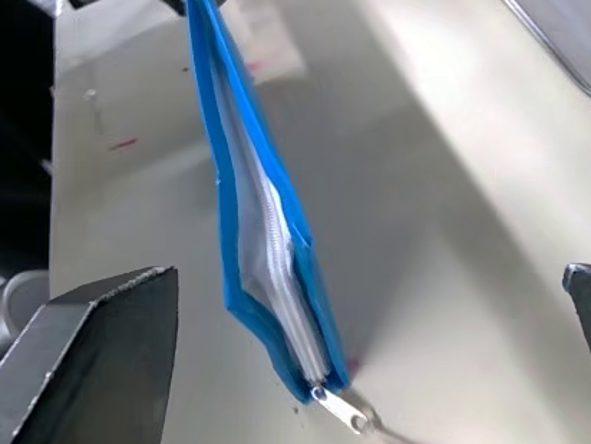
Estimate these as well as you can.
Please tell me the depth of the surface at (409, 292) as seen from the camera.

19.7 centimetres

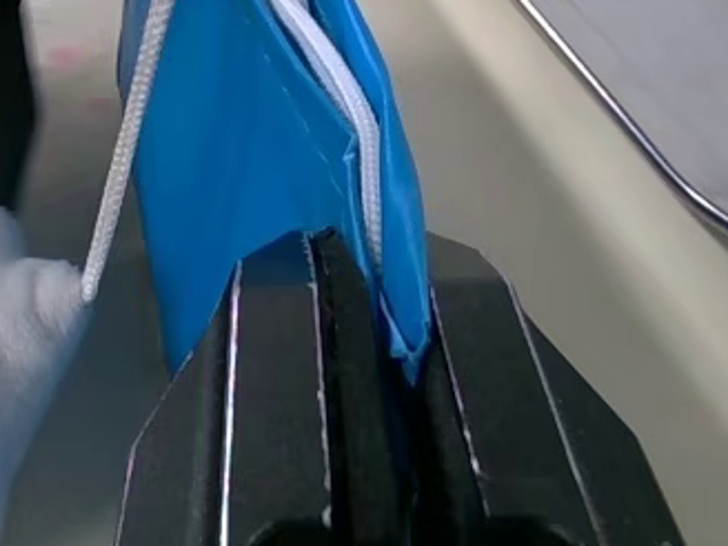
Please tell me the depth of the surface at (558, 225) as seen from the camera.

18.7 centimetres

